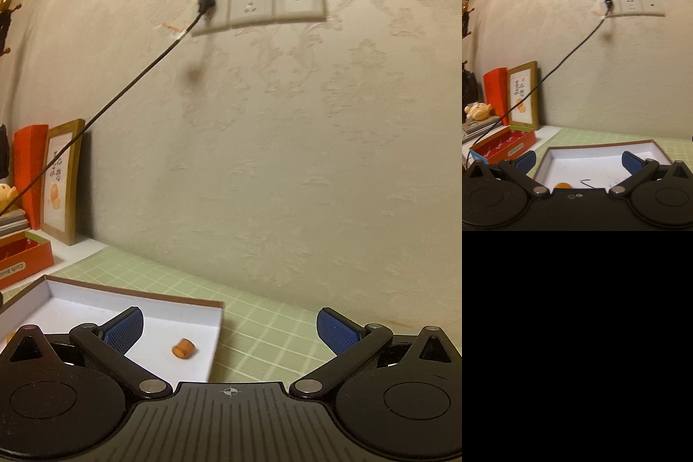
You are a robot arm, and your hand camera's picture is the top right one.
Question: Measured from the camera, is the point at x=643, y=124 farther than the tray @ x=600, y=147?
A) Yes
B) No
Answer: A)

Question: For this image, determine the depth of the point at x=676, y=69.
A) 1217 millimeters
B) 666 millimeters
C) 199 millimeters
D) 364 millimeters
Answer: D)

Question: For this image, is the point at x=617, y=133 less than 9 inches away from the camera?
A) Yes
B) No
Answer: B)

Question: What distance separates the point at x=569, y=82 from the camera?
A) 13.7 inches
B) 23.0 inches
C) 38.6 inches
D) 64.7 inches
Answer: B)

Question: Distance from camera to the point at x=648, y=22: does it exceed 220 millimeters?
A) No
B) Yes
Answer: B)

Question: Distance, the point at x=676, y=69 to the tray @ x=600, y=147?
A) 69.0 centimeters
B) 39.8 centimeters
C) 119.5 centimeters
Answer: B)

